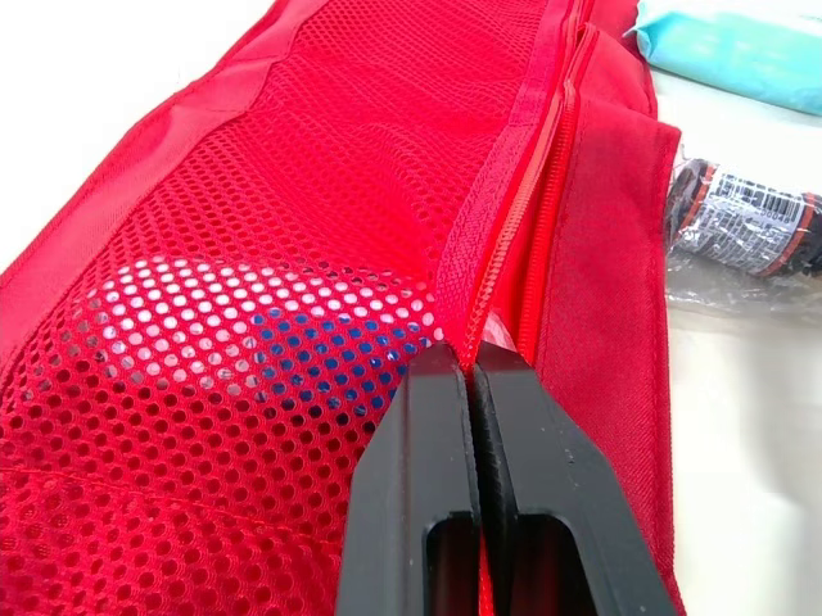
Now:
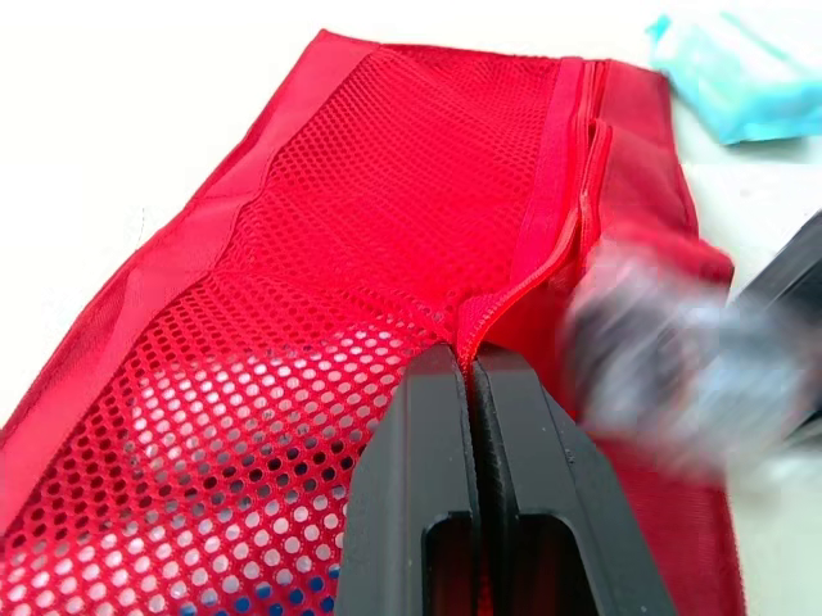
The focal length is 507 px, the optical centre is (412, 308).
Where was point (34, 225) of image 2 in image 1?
[24, 132]
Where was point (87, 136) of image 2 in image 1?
[84, 47]
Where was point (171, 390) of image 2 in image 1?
[185, 298]
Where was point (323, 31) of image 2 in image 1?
out of view
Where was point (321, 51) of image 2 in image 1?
out of view
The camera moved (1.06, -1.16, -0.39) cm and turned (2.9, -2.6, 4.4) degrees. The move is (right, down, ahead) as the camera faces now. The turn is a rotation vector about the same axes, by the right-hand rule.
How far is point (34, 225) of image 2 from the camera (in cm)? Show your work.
Same point in image 1: (24, 132)
Lens distortion: small
With the camera's turn undone = (24, 132) rotated by (-2.9, 2.6, -4.4) degrees = (54, 193)
Parallax in y = 193 - 225 = -32 px
Pixels from centre = 193 - 308 = -115 px
Depth = (focal length * move down - pixels from centre * move ahead) / parallax = (507 * (-1.16) - (-115) * (-0.39)) / (-32) = (-588.12 - 44.85) / (-32) = -632.97 / (-32) = 19.8 cm
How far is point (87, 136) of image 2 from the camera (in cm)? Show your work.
Same point in image 1: (84, 47)
Lens distortion: small
With the camera's turn undone = (84, 47) rotated by (-2.9, 2.6, -4.4) degrees = (106, 109)
Parallax in y = 109 - 136 = -27 px
Pixels from centre = 109 - 308 = -199 px
Depth = (focal length * move down - pixels from centre * move ahead) / parallax = (507 * (-1.16) - (-199) * (-0.39)) / (-27) = (-588.12 - 77.61) / (-27) = -665.73 / (-27) = 24.7 cm
